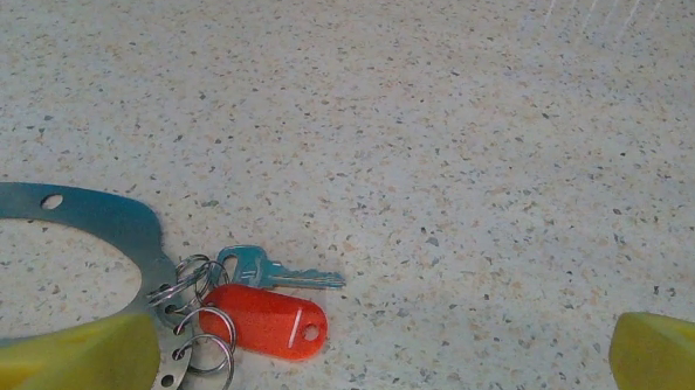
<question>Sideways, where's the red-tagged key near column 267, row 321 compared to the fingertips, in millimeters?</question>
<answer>42 millimeters to the left.</answer>
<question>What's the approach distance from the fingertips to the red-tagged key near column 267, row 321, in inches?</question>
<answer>Approximately 2.3 inches.</answer>
